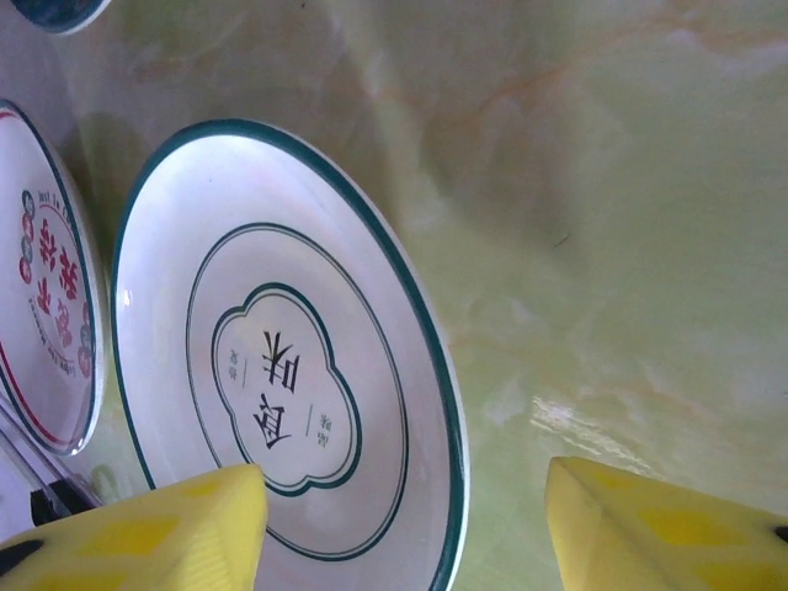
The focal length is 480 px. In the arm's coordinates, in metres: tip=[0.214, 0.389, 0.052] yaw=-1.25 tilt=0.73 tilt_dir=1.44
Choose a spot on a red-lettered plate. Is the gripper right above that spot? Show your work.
Red-lettered plate: at (51, 320)
Spot straight below the gripper: (460, 447)
Gap right in the image ~ -0.313 m
Gap up in the image ~ -0.003 m
Image right, in the arm's axes = (cos(yaw), sin(yaw)) = (cos(-1.25), sin(-1.25)) = (0.315, -0.949)
Image up, in the arm's axes = (-sin(yaw), cos(yaw)) = (0.949, 0.315)
Move = gap right * image right + gap up * image up = -0.313 * (0.315, -0.949) + (-0.003) * (0.949, 0.315) = (-0.101, 0.296) m
Goal = tip + move = (0.214, 0.389) + (-0.101, 0.296) = (0.113, 0.685) m
Distance to move = sqrt((-0.101)**2 + 0.296**2) = 0.313 m
Lined up (within 0.02 m)? 0.313 >= 0.02, so no
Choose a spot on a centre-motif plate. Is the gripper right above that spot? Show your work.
Centre-motif plate: at (283, 356)
Spot straight below the gripper: (460, 447)
Gap right in the image ~ -0.077 m
Gap up in the image ~ 0.007 m
Image right, in the arm's axes = (cos(yaw), sin(yaw)) = (cos(-1.25), sin(-1.25)) = (0.315, -0.949)
Image up, in the arm's axes = (-sin(yaw), cos(yaw)) = (0.949, 0.315)
Move = gap right * image right + gap up * image up = -0.077 * (0.315, -0.949) + 0.007 * (0.949, 0.315) = (-0.018, 0.075) m
Goal = tip + move = (0.214, 0.389) + (-0.018, 0.075) = (0.196, 0.464) m
Distance to move = sqrt((-0.018)**2 + 0.075**2) = 0.077 m
Lined up (within 0.02 m)? 0.077 >= 0.02, so no
